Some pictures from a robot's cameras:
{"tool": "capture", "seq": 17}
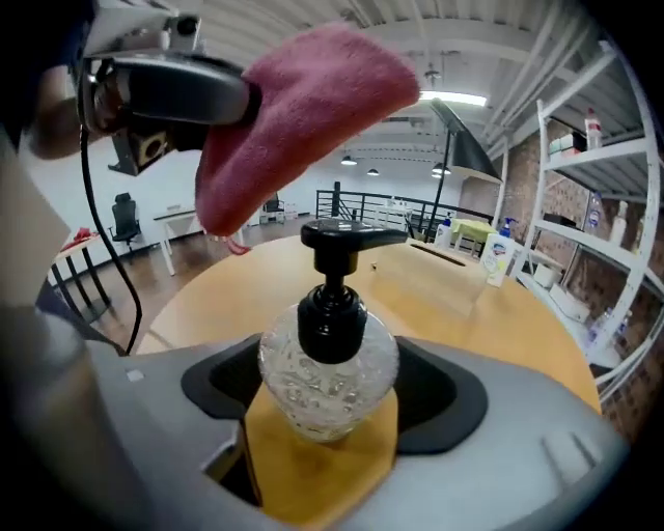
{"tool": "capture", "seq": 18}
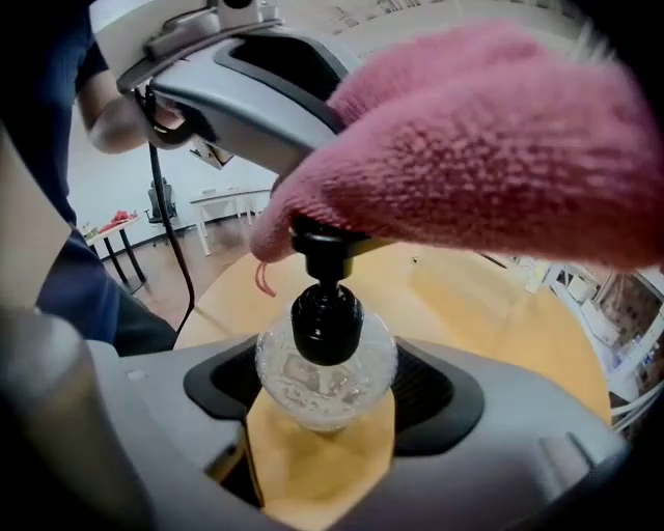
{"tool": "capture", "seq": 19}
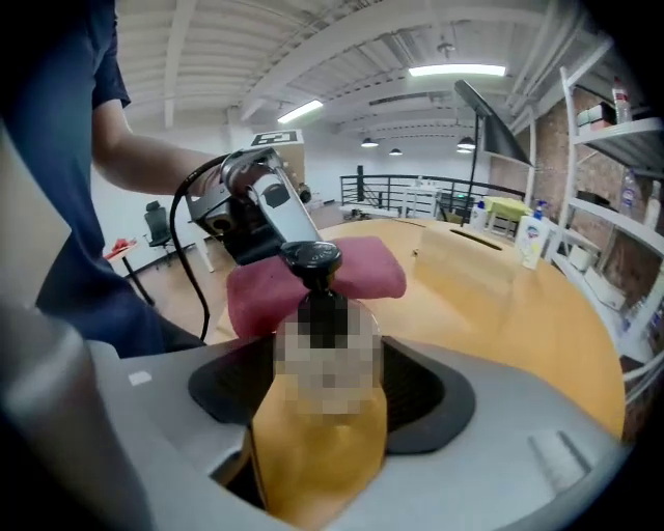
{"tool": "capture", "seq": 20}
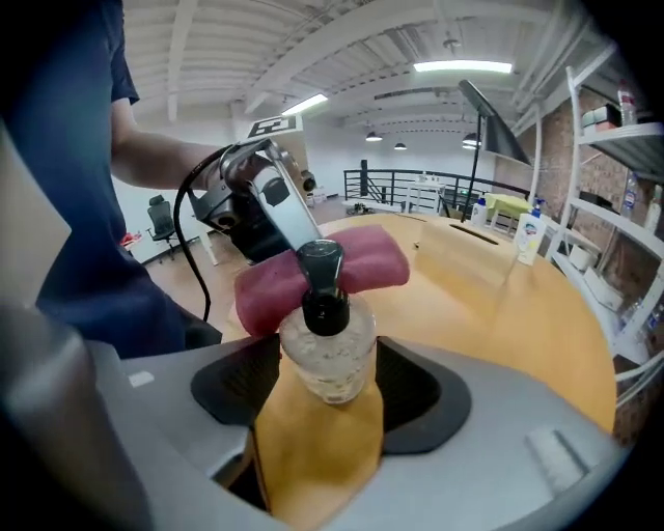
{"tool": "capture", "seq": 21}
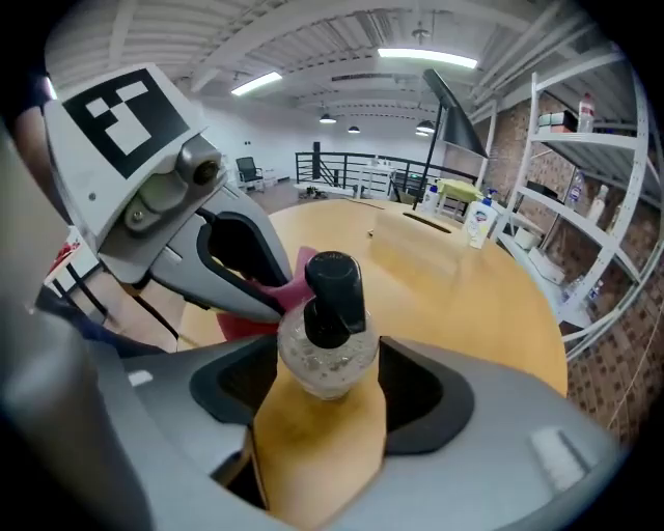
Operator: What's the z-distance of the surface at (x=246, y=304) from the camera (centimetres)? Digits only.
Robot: 9.6
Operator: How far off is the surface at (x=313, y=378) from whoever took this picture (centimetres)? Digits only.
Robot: 7.5
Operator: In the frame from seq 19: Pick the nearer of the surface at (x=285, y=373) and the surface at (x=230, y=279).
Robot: surface at (x=285, y=373)
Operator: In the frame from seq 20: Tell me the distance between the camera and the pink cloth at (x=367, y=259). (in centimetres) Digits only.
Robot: 11.1
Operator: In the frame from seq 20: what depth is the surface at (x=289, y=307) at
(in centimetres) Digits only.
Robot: 10.8
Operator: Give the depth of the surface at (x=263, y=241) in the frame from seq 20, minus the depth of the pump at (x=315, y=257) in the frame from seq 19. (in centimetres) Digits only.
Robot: 9.4
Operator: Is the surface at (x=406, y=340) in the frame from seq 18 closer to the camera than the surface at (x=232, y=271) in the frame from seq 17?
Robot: Yes.
